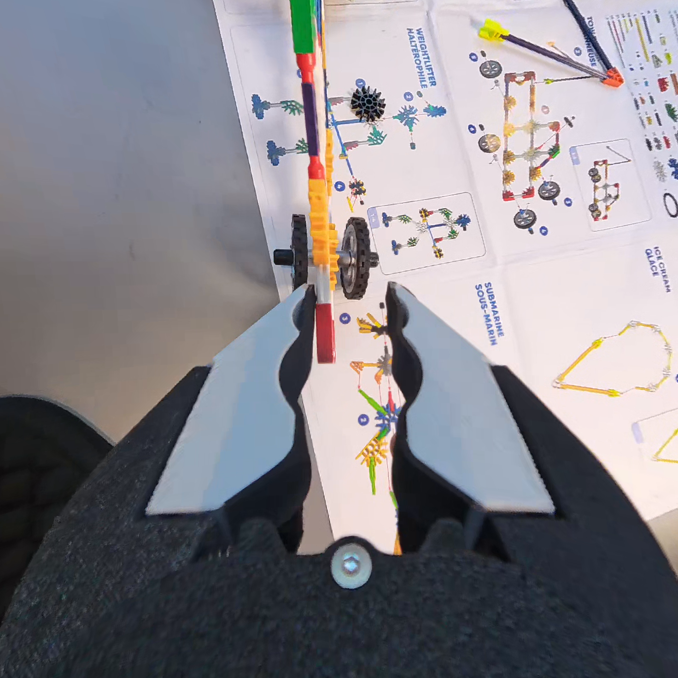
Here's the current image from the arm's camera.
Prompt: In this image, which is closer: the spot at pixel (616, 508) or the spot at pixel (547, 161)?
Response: the spot at pixel (616, 508)

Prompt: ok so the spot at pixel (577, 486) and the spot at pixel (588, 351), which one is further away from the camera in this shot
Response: the spot at pixel (588, 351)

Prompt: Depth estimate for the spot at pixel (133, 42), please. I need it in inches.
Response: 8.6 in

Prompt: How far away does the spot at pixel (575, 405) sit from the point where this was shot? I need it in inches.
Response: 9.6 in

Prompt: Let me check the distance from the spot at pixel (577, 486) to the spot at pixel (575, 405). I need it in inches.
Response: 8.4 in

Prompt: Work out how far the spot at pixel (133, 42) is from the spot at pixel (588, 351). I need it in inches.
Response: 13.7 in

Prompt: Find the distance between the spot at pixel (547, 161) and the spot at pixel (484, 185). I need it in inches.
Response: 2.2 in

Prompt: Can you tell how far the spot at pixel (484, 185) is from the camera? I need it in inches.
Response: 9.7 in

